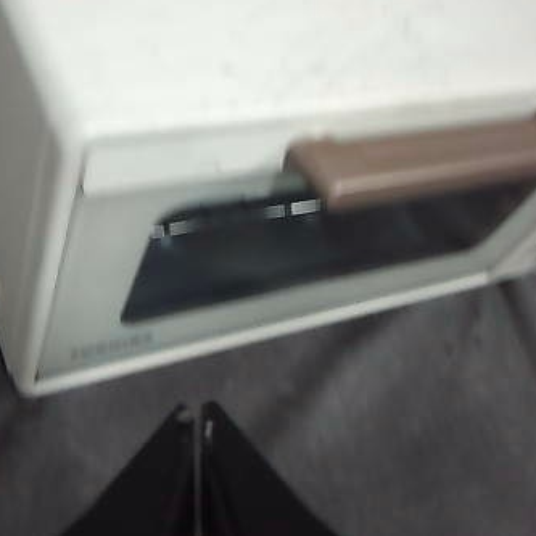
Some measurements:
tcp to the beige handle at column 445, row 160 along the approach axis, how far About 15.3 cm
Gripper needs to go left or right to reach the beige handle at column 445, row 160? Right
